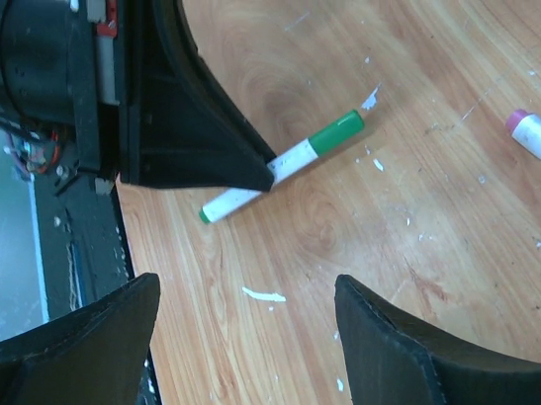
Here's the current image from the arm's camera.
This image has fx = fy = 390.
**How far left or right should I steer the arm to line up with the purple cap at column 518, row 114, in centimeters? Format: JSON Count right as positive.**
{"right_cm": 12.5}

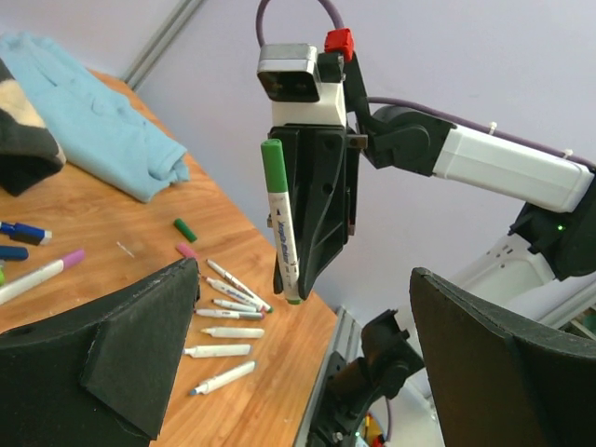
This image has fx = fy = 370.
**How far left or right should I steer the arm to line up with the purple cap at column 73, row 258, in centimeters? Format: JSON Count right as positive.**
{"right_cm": -22.2}

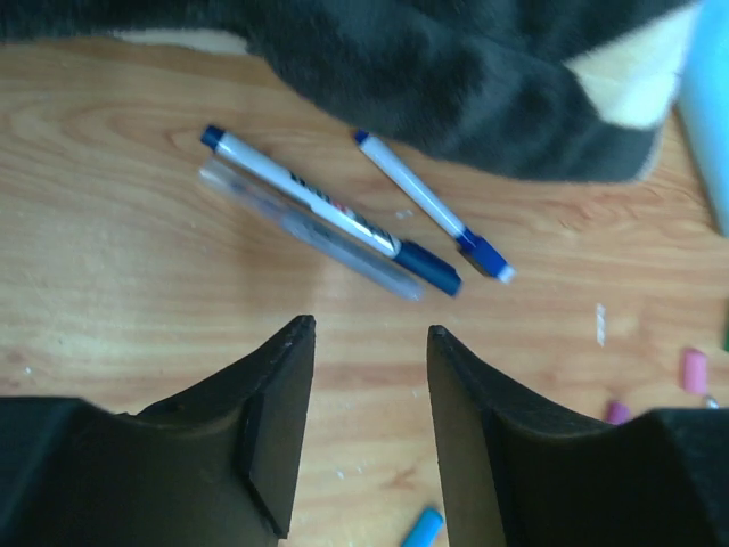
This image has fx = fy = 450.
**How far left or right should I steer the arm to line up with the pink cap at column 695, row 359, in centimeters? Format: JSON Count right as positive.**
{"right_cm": 22.8}

